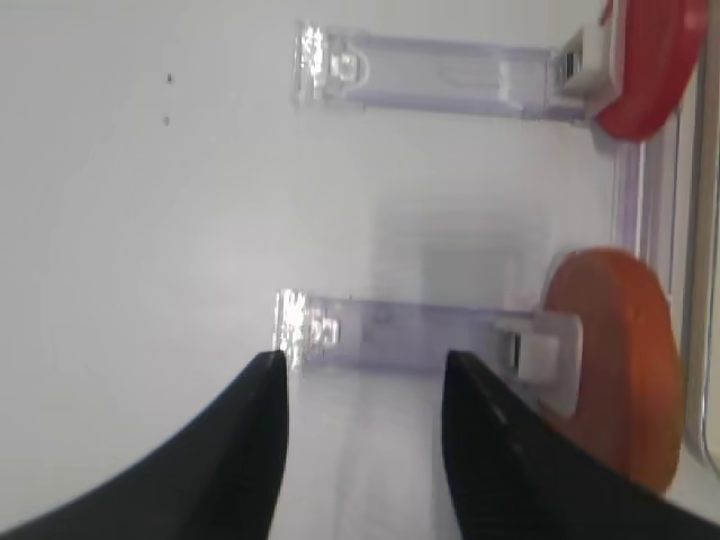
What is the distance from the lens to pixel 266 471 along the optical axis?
9.7 centimetres

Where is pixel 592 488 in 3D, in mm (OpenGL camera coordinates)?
(29, -30, -69)

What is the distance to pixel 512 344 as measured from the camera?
24.3 centimetres

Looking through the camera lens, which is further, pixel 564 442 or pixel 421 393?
pixel 421 393

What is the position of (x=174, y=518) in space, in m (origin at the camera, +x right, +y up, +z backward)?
(-0.020, -0.030, -0.061)

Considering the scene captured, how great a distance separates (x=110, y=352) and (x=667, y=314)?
0.24 m

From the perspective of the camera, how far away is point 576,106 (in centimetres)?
27.4

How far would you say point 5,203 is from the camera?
0.28 m

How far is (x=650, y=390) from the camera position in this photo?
6.92 inches

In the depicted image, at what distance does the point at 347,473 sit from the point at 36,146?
223 millimetres

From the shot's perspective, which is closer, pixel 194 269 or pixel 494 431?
pixel 494 431

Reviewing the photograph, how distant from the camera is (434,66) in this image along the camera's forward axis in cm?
28.1

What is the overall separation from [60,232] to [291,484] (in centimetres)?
16.8

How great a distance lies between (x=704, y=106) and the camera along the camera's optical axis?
27.9 centimetres

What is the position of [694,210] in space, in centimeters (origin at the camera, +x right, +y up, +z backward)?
(16.7, 1.7, -27.8)

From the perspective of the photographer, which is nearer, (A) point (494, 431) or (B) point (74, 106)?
(A) point (494, 431)

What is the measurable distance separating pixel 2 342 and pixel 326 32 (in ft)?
0.73

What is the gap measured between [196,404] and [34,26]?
8.14 inches

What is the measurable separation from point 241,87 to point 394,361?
15.8 centimetres

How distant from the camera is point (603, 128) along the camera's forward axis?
26.0 centimetres

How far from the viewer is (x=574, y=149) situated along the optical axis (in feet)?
0.92
